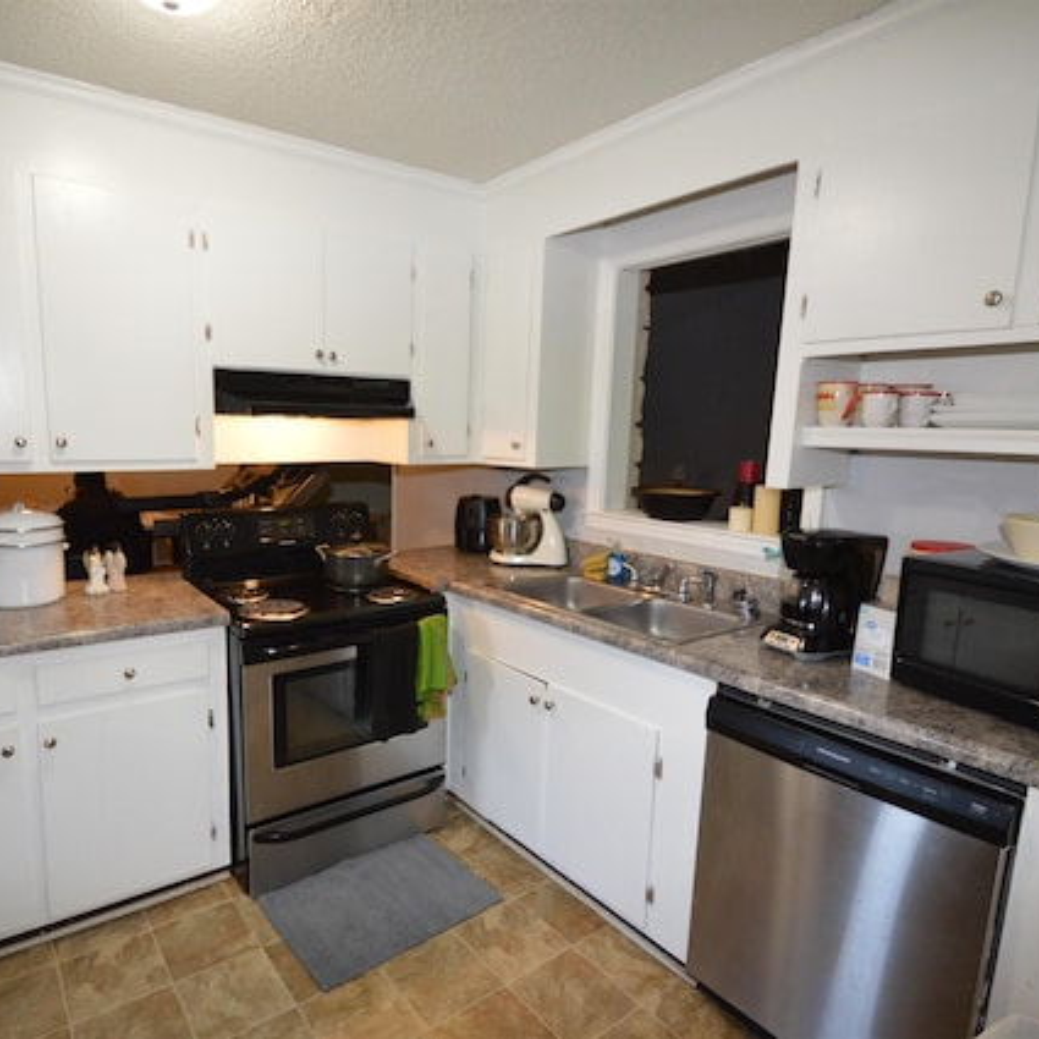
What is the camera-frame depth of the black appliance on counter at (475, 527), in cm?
305.5
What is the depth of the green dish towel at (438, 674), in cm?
240.2
